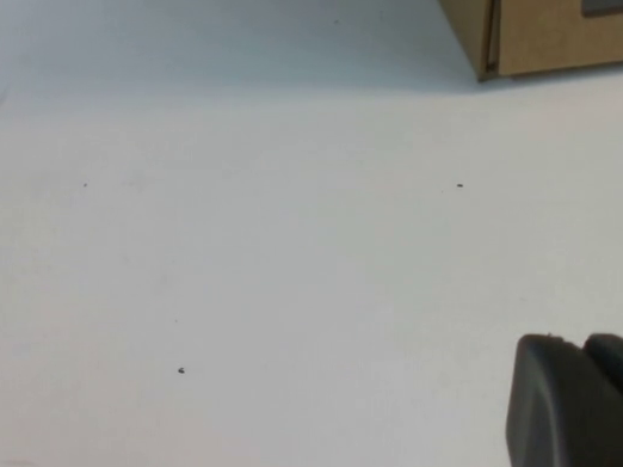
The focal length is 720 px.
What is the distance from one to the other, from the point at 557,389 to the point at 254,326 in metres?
0.21

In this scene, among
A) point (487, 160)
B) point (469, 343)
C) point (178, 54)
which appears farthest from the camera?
point (178, 54)

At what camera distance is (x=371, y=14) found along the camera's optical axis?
52.2 cm

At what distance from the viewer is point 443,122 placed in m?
0.41

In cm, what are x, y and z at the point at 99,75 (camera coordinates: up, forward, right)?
(10.6, 48.5, -14.2)

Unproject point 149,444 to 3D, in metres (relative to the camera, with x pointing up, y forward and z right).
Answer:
(-0.076, 0.260, -0.058)

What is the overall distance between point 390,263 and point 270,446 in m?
0.10

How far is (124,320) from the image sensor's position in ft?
1.01

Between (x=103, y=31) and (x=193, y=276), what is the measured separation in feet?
0.95

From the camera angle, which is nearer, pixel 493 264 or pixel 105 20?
pixel 493 264

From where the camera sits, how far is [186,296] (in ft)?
1.04

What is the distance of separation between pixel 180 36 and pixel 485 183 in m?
0.27

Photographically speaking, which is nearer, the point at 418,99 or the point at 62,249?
the point at 62,249

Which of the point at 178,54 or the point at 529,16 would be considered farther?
the point at 178,54

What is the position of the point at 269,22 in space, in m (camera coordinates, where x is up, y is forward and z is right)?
(0.154, 0.527, -0.031)

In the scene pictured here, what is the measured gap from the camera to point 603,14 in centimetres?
41.1

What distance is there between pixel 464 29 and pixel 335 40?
0.291 feet

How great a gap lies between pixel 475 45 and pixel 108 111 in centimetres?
22.6

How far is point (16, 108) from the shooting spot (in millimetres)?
459

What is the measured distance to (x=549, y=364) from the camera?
105mm

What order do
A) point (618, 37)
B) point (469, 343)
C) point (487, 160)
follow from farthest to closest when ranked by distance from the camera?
point (618, 37) > point (487, 160) > point (469, 343)

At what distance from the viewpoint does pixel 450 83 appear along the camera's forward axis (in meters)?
0.44

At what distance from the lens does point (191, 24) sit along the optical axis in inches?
21.05
